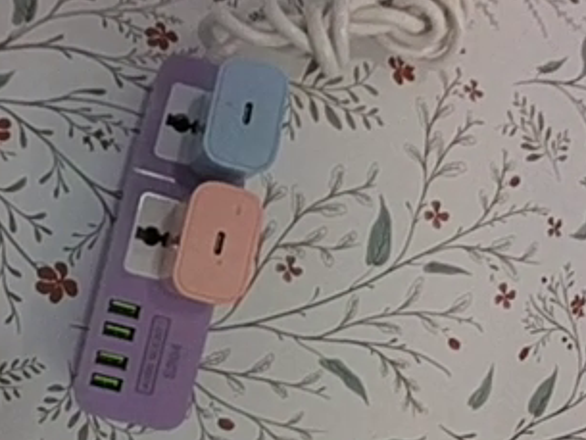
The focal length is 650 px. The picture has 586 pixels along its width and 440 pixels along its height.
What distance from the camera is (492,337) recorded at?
0.350 metres

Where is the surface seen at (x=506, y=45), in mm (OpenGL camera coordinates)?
(128, 104, -369)

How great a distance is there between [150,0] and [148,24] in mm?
13

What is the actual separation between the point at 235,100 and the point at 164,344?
0.104m

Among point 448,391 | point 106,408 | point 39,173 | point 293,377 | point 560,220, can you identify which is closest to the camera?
point 106,408

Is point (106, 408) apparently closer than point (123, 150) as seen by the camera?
Yes

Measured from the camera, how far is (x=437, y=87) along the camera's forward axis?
13.78 inches

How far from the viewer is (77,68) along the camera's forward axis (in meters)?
0.289

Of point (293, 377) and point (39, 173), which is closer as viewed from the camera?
point (39, 173)

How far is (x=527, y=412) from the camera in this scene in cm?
35.5

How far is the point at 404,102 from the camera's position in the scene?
0.342 meters

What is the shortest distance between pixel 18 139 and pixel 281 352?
15.9 centimetres

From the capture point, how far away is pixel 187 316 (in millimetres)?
266

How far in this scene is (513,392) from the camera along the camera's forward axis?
35.2 cm

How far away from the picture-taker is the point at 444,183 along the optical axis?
0.346 metres

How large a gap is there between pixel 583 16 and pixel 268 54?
0.224 metres

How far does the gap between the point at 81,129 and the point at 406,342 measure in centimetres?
19.2

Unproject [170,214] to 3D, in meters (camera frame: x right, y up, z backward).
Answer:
(-0.051, 0.003, -0.267)

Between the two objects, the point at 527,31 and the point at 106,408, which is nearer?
the point at 106,408

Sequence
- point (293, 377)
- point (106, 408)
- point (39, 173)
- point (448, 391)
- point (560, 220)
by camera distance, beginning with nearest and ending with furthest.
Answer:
1. point (106, 408)
2. point (39, 173)
3. point (293, 377)
4. point (448, 391)
5. point (560, 220)

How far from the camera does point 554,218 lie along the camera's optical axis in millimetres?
370

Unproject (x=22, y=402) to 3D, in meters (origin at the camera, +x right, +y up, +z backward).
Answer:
(-0.121, -0.082, -0.269)

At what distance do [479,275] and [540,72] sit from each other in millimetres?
132
